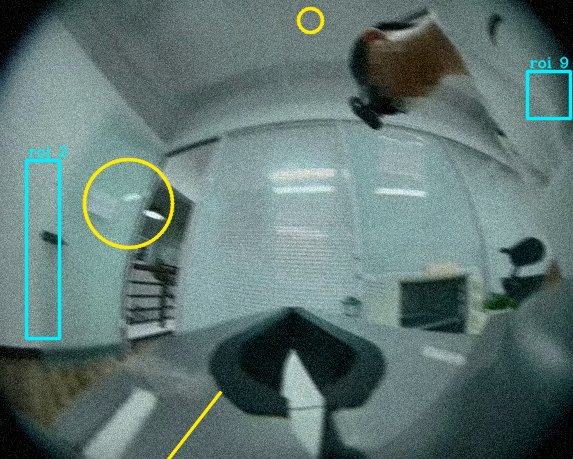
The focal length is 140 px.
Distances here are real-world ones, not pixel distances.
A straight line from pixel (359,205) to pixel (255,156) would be 83.2 cm long.
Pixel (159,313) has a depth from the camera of 133.5 cm.
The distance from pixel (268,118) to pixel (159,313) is 256.1 cm.
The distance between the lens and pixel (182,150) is 128.7 cm.
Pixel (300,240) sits 78.2 cm from the camera.
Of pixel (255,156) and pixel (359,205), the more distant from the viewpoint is pixel (255,156).
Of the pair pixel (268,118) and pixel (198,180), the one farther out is pixel (198,180).
